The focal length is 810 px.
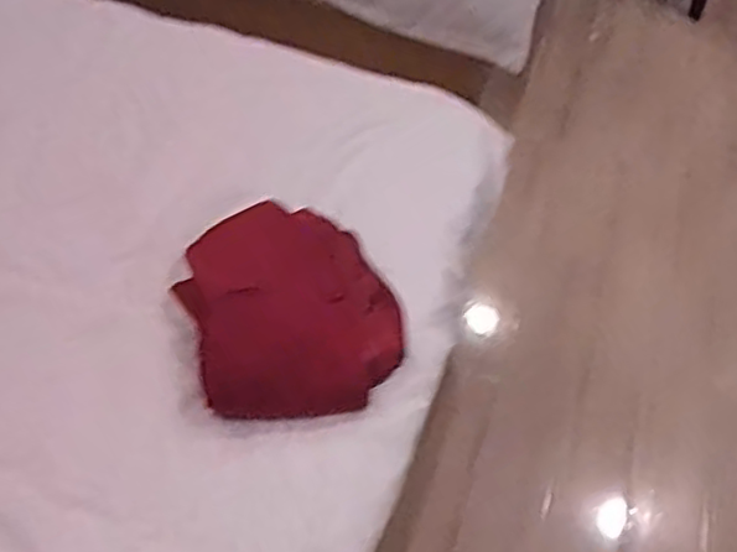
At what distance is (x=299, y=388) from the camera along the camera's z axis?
1.073 m

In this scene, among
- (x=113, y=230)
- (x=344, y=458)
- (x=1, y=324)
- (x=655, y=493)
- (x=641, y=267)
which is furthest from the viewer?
(x=641, y=267)

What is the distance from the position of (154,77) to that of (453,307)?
2.415ft

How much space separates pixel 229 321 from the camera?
1.115 metres

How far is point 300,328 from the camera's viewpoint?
1.109 meters

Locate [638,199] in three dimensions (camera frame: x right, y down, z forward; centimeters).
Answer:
(72.8, -20.6, 213.9)

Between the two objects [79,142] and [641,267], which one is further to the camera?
[641,267]

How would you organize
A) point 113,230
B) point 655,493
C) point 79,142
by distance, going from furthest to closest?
point 655,493 → point 79,142 → point 113,230

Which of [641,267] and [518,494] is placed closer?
[518,494]

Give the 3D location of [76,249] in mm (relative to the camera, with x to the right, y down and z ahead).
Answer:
(-448, -41, 1263)

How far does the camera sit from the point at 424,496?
156.4 centimetres

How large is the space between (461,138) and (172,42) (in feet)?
1.915

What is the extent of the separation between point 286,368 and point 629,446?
35.17 inches

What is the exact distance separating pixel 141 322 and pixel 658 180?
1527 mm

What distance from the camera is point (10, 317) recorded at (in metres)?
1.145

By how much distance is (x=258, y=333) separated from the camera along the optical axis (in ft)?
3.624

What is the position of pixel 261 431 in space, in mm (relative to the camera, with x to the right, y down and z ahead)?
(-137, 201, 1050)

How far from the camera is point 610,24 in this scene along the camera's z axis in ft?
8.621

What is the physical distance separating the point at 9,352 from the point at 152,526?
328mm

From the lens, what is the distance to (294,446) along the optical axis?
3.404ft

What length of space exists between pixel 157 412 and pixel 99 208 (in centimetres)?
42.5

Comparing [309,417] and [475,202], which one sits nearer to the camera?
[309,417]

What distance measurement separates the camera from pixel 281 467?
1017mm
